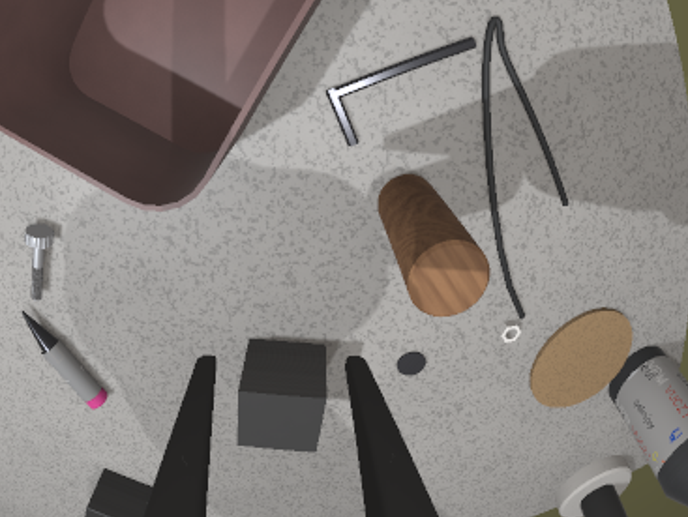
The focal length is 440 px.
Relative to the camera, the cylinder near (x=432, y=248) sits at a depth of 16.2 cm.
The depth at the coin near (x=411, y=364) is 29.6 cm.
Measured from the camera, the bolt near (x=38, y=242) is 21.9 cm away.
The camera sees the nut near (x=508, y=326) at a depth of 28.2 cm.
The depth at the cube near (x=282, y=396) is 23.9 cm.
The surface at (x=426, y=456) is farther from the camera than the hex key near (x=385, y=75) by 14.0 cm.
From the lens, the surface at (x=463, y=115) is about 22.5 cm away.
